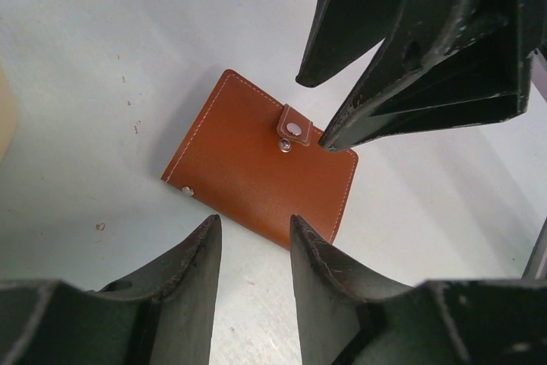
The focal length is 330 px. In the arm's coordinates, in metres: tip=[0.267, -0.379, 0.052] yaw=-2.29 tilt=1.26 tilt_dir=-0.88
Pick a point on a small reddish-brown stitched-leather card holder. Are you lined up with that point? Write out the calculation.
Small reddish-brown stitched-leather card holder: at (251, 165)
Going straight down, the gripper lands at: (222, 238)
Error right in the picture: about 0.007 m
Error up in the picture: about 0.038 m
Picture right, in the arm's axes = (cos(yaw), sin(yaw)) = (cos(-2.29), sin(-2.29)) = (-0.659, -0.752)
Picture up, in the arm's axes = (-sin(yaw), cos(yaw)) = (0.752, -0.659)
Move = error right * picture right + error up * picture up = 0.007 * (-0.659, -0.752) + 0.038 * (0.752, -0.659) = (0.024, -0.030) m
Goal = tip + move = (0.267, -0.379) + (0.024, -0.030) = (0.291, -0.409) m
Length of the move = sqrt(0.024^2 + (-0.030)^2) = 0.038 m
Lined up (within 0.02 m)? 0.038 >= 0.02, so no
